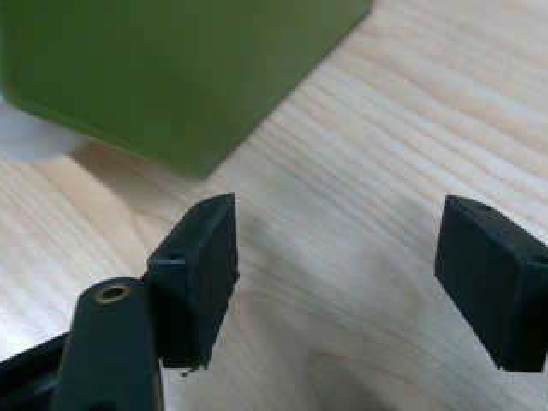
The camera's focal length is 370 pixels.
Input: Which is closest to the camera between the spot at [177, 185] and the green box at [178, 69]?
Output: the green box at [178, 69]
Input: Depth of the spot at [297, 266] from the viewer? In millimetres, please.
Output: 118 millimetres
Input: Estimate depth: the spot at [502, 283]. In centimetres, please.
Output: 6.8 centimetres
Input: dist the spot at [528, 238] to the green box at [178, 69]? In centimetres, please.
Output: 9.0 centimetres
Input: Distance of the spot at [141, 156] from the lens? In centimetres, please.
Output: 10.3 centimetres
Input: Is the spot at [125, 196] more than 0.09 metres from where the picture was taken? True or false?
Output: true
